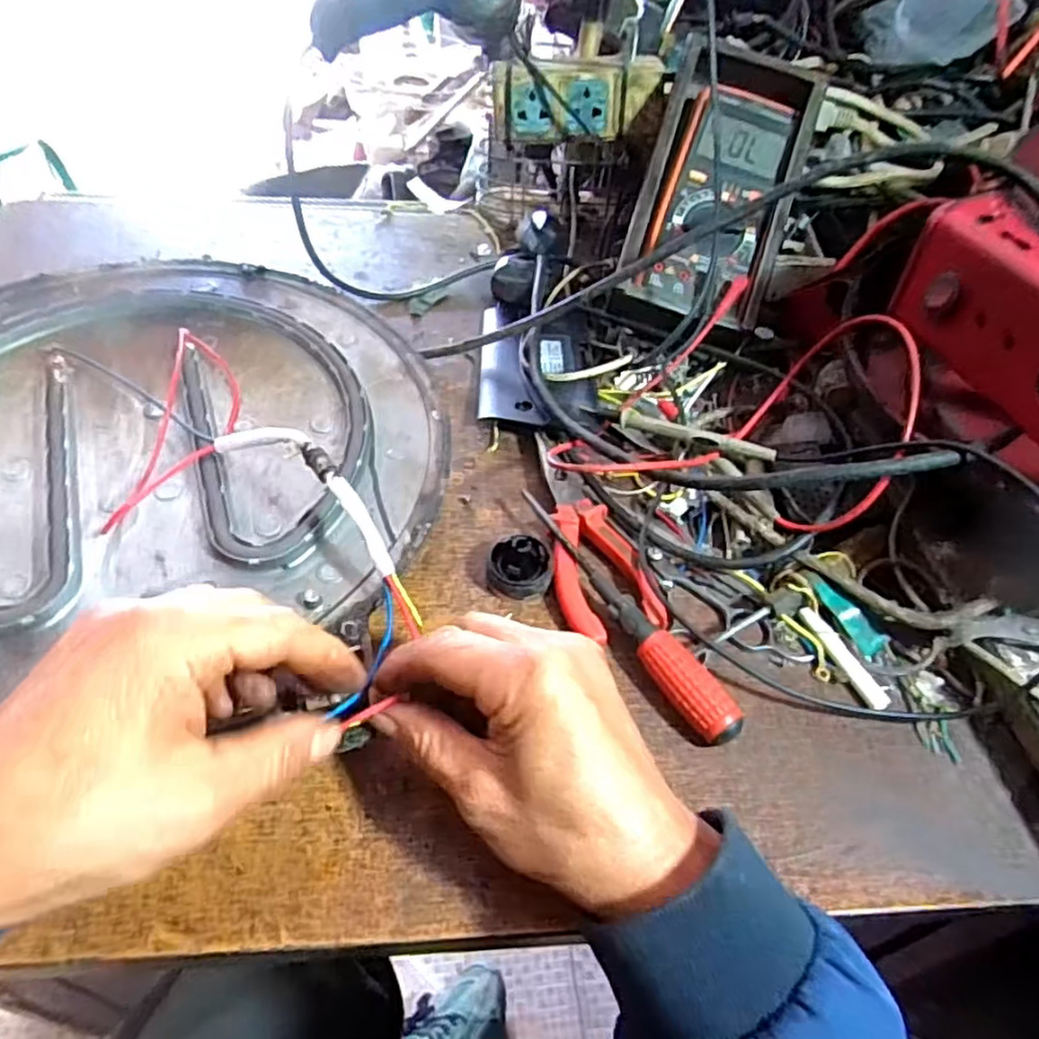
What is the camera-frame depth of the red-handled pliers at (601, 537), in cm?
40.1
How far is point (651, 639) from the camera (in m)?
0.35
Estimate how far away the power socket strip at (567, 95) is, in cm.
54.7
